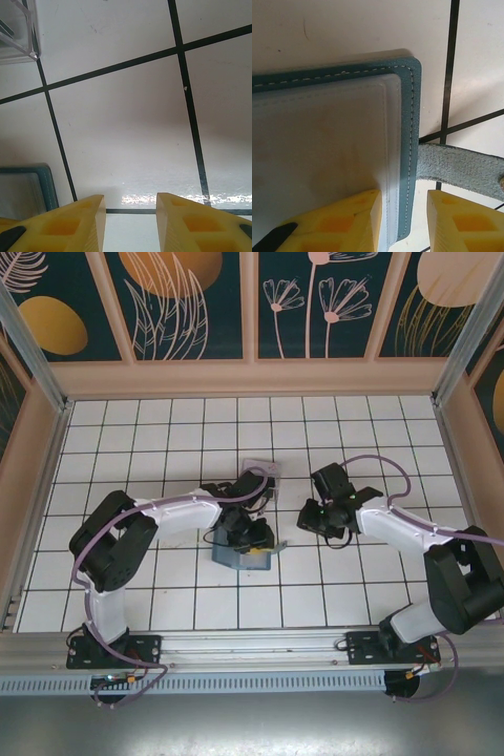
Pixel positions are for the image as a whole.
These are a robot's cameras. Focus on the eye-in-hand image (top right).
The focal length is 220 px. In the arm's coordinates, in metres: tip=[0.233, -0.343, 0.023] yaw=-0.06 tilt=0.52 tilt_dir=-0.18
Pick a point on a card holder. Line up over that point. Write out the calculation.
Card holder: at (317, 146)
Where the gripper would land: (394, 187)
Gap right in the image ≈ -0.027 m
Gap up in the image ≈ 0.033 m
Image right, in the arm's axes = (cos(yaw), sin(yaw)) = (cos(-0.06), sin(-0.06)) = (0.998, -0.060)
Image up, in the arm's axes = (-sin(yaw), cos(yaw)) = (0.060, 0.998)
Move = gap right × image right + gap up × image up = -0.027 × (0.998, -0.060) + 0.033 × (0.060, 0.998) = (-0.025, 0.035) m
Target = tip + move = (0.233, -0.343) + (-0.025, 0.035) = (0.208, -0.308) m
Distance to move = √((-0.025)² + 0.035²) = 0.043 m
Lined up before moving (within 0.02 m)? 0.043 ≥ 0.02, so no
